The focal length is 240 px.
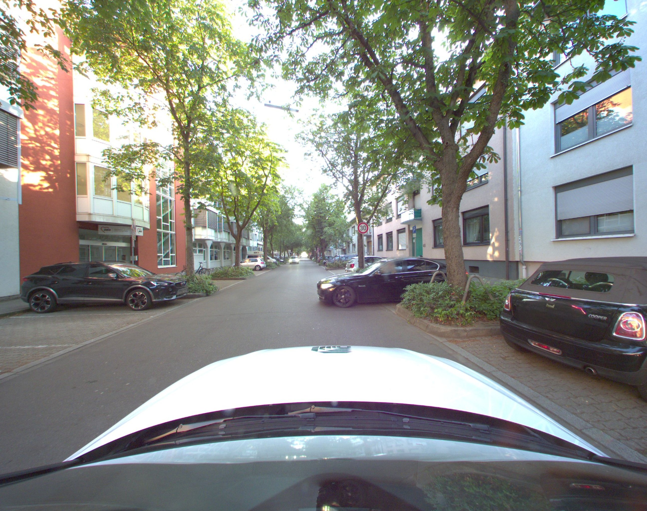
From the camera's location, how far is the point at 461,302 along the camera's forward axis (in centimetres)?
470

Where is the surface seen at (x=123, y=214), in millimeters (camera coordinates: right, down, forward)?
(-11116, -2112, 13179)

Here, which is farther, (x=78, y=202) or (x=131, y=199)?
(x=131, y=199)

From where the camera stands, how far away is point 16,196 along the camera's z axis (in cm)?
910

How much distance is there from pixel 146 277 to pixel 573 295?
33.3ft

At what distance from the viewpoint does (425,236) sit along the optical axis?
18.0 m

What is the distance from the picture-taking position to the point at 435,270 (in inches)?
289

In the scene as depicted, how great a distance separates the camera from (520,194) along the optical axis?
32.6ft

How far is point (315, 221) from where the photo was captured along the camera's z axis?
126 feet

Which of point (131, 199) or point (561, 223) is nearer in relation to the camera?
point (561, 223)

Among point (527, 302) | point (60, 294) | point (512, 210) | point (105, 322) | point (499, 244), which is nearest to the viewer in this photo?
point (527, 302)

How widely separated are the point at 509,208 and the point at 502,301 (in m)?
8.92

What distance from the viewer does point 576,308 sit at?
8.92ft

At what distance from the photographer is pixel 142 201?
14517 mm

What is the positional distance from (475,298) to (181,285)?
351 inches

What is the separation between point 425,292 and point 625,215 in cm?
673

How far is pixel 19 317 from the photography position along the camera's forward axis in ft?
22.1

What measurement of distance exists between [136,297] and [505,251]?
14.5 m

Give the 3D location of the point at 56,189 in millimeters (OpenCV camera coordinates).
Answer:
(-12195, -2868, 10887)

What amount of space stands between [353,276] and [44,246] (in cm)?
1318

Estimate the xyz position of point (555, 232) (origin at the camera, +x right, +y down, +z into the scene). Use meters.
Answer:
(8.24, -0.78, 8.78)

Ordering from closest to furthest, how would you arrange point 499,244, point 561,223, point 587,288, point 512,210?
point 587,288 → point 561,223 → point 512,210 → point 499,244

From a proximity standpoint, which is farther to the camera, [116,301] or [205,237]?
[205,237]
